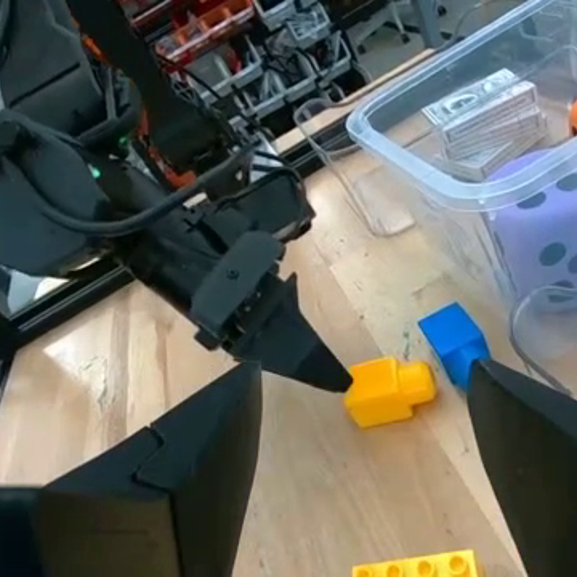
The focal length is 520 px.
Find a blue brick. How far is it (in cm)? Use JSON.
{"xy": [455, 337], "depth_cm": 33.8}
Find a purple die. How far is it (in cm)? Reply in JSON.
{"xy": [569, 233], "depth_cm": 29.1}
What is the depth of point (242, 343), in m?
0.291
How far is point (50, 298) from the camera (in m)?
0.722
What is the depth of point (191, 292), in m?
0.311
